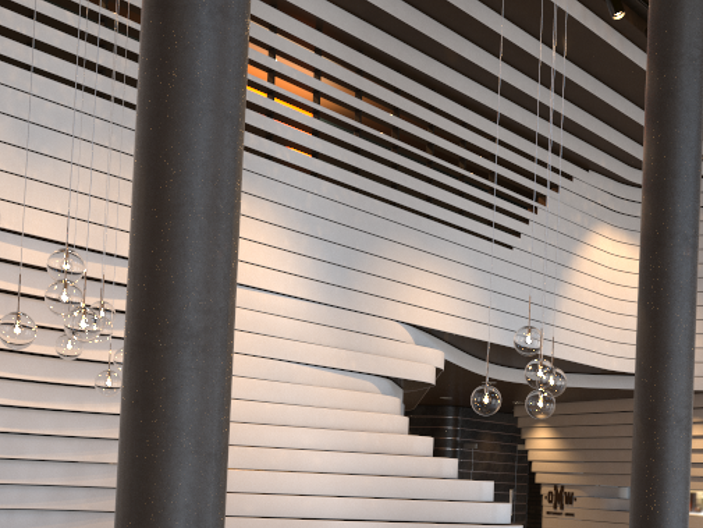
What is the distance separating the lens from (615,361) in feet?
49.8

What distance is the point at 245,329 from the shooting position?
382 inches

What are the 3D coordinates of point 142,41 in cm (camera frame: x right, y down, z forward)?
(-71, -75, 439)

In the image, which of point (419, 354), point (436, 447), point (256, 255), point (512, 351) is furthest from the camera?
point (436, 447)

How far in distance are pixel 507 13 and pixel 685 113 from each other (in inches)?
161

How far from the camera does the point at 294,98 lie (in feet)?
34.2

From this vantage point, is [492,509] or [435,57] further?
[435,57]

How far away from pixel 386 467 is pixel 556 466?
31.8 ft

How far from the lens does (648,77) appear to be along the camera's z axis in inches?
321

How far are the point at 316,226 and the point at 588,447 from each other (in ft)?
30.2

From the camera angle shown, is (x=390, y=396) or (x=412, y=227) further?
(x=412, y=227)

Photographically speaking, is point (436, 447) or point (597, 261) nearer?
point (597, 261)

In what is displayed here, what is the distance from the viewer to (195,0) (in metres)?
4.31

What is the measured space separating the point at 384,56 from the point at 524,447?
10.2 m

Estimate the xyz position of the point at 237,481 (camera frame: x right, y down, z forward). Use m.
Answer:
(-0.87, 1.65, 9.27)

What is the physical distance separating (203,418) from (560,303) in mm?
10389

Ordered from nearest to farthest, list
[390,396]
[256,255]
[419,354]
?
[256,255] < [390,396] < [419,354]

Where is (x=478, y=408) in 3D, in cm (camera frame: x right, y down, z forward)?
(70, 79, 669)

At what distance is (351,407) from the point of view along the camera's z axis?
10452mm

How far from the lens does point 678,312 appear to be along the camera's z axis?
7721 mm

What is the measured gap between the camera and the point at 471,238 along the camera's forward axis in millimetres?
12556

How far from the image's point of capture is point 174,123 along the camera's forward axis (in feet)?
13.9

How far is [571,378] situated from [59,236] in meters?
8.98
